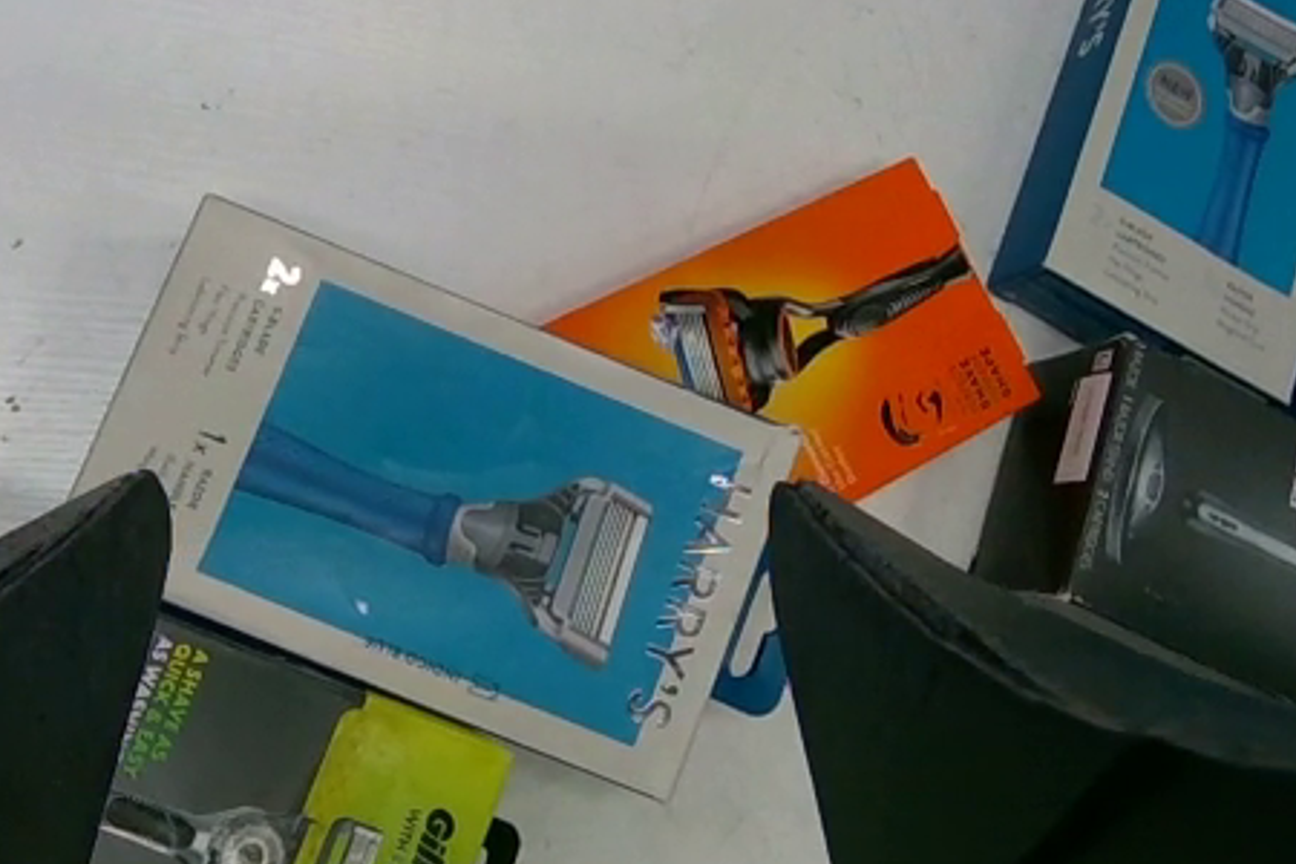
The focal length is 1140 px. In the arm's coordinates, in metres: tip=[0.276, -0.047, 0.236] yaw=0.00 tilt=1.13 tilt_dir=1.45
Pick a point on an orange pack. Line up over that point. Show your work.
Orange pack: pixel (845, 324)
Where the gripper would land: (348, 566)
Gap right in the image ≈ 0.168 m
Gap up in the image ≈ 0.087 m
Image right, in the arm's axes = (cos(yaw), sin(yaw)) = (cos(0.00), sin(0.00)) = (1.000, 0.000)
Image up, in the arm's axes = (-sin(yaw), cos(yaw)) = (0.000, 1.000)
Move = gap right × image right + gap up × image up = 0.168 × (1.000, 0.000) + 0.087 × (0.000, 1.000) = (0.168, 0.087) m
New position = tip + move = (0.276, -0.047) + (0.168, 0.087) = (0.444, 0.040) m
Distance to move = √(0.168² + 0.087²) = 0.189 m
Lined up before moving (within 0.02 m)? 0.189 ≥ 0.02, so no
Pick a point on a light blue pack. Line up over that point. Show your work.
Light blue pack: pixel (1179, 203)
Where the gripper would land: (348, 566)
Gap right in the image ≈ 0.305 m
Gap up in the image ≈ 0.141 m
Image right, in the arm's axes = (cos(yaw), sin(yaw)) = (cos(0.00), sin(0.00)) = (1.000, 0.000)
Image up, in the arm's axes = (-sin(yaw), cos(yaw)) = (0.000, 1.000)
Move = gap right × image right + gap up × image up = 0.305 × (1.000, 0.000) + 0.141 × (0.000, 1.000) = (0.305, 0.141) m
New position = tip + move = (0.276, -0.047) + (0.305, 0.141) = (0.581, 0.094) m
Distance to move = √(0.305² + 0.141²) = 0.336 m
Lined up before moving (within 0.02 m)? 0.336 ≥ 0.02, so no
